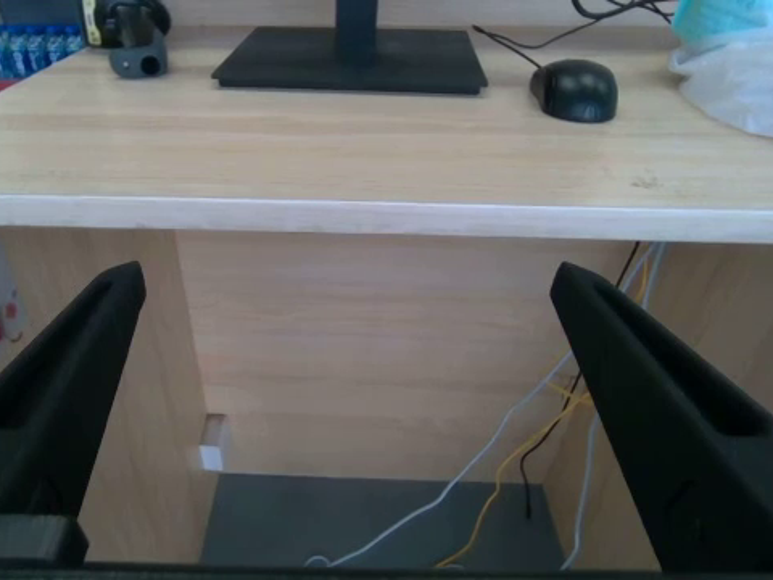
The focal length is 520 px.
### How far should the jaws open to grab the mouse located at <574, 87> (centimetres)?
Probably around 6.3 centimetres.

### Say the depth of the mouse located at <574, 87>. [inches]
The mouse located at <574, 87> sits about 14.7 inches away.

